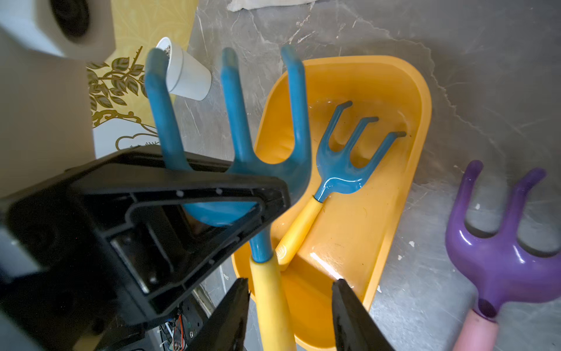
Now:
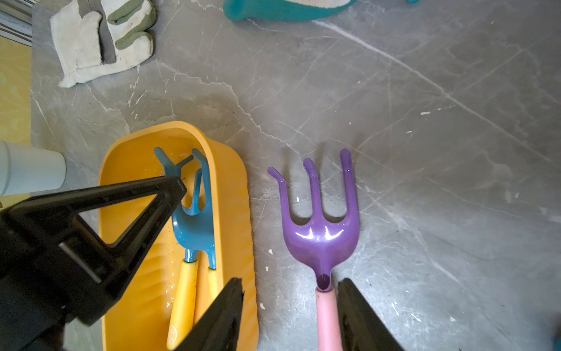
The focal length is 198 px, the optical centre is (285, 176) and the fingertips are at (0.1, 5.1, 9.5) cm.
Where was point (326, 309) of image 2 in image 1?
[483, 337]
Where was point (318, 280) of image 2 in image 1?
[481, 303]
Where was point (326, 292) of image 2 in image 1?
[490, 321]
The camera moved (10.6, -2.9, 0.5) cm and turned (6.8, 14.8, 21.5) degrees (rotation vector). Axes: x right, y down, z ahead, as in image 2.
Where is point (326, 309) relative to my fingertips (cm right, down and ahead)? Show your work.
Match in image 1: (483, 337)
Lens distortion: small
Without the rotation = (483, 337) rotated by (-6.8, -14.8, -21.5) degrees = (449, 271)
Parallax in x = 449 - 326 = 123 px
Pixels from centre = 449 - 285 = 164 px
Depth = (focal length × move right - pixels from centre × move ahead) / parallax = (198 × 10.6 - 164 × 0.5) / 123 = (2098.8 - 82) / 123 = 2016.8 / 123 = 16.4 cm
Right of the camera ≈ 3.4 cm
Down from the camera ≈ 10.3 cm
From the fingertips = (right, down, depth) - fingertips = (3.4, 10.3, 16.4) - (0.1, 5.1, 9.5) = (3.3, 5.2, 6.9) cm
Is that point where the fingertips would close? no
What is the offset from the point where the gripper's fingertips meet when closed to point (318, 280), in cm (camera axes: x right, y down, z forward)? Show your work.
Match in image 1: (481, 303)
Lens distortion: small
Without the rotation = (481, 303) rotated by (-6.8, -14.8, -21.5) degrees = (436, 245)
Parallax in x = 436 - 318 = 118 px
Pixels from centre = 436 - 285 = 151 px
Depth = (focal length × move right - pixels from centre × move ahead) / parallax = (198 × 10.6 - 151 × 0.5) / 118 = (2098.8 - 75.5) / 118 = 2023.3 / 118 = 17.1 cm
Right of the camera ≈ 2.8 cm
Down from the camera ≈ 8.4 cm
From the fingertips = (right, down, depth) - fingertips = (2.8, 8.4, 17.1) - (0.1, 5.1, 9.5) = (2.7, 3.3, 7.6) cm
Is that point where the fingertips would close? no
